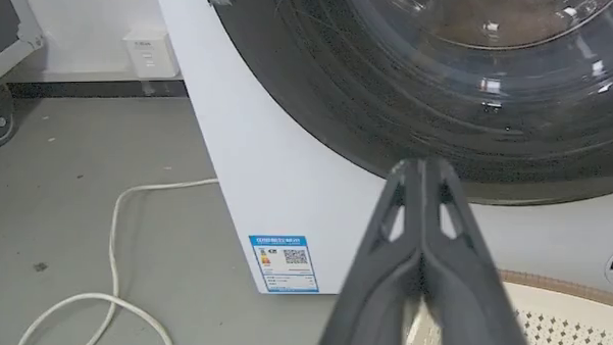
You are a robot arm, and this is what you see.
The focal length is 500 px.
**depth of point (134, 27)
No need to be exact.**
116 cm

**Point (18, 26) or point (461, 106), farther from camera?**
point (18, 26)

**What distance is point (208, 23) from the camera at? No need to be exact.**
45 cm

